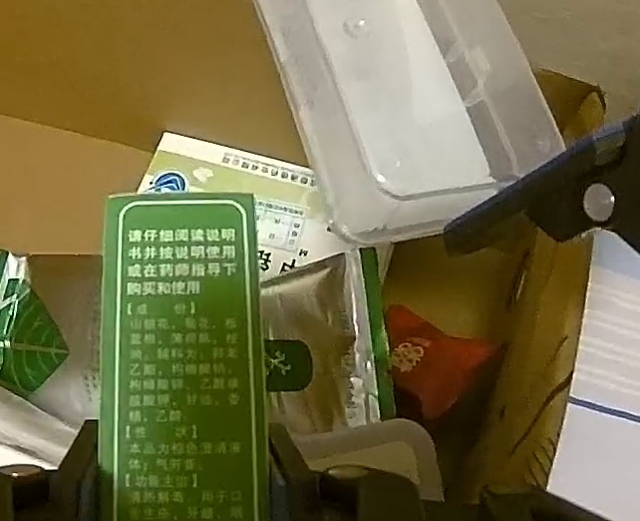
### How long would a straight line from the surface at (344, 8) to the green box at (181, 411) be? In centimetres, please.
11.0cm

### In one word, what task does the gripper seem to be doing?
Grasping

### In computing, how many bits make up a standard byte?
Eight bits

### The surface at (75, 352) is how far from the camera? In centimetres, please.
28.5cm

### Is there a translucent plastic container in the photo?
Yes, a translucent plastic container is near the top.

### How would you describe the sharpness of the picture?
Somewhat soft and grainy

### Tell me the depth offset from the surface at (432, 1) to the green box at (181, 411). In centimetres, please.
-6.2cm

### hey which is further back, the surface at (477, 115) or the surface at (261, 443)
The surface at (477, 115)

